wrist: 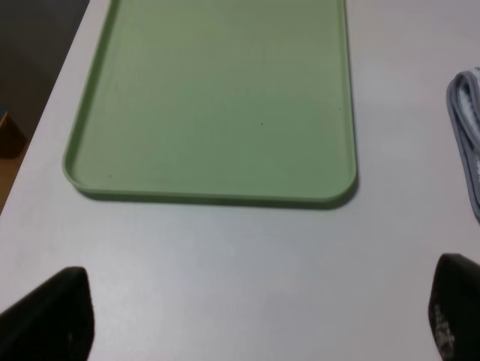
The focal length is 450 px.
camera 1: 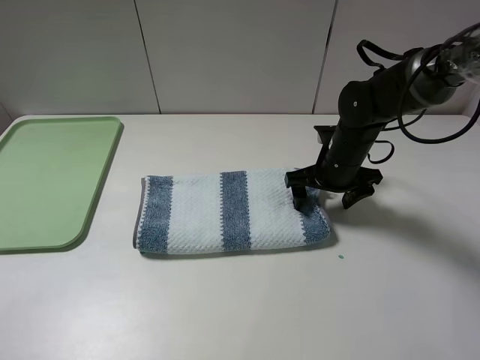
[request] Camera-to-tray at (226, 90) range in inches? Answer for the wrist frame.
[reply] 17.9
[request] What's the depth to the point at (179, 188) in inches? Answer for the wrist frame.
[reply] 15.6
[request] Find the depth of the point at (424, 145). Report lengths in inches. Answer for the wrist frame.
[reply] 16.5
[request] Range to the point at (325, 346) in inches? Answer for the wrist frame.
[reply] 12.9
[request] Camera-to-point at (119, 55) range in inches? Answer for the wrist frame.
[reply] 18.9
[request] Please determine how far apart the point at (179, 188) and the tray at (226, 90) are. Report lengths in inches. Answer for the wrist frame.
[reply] 4.7
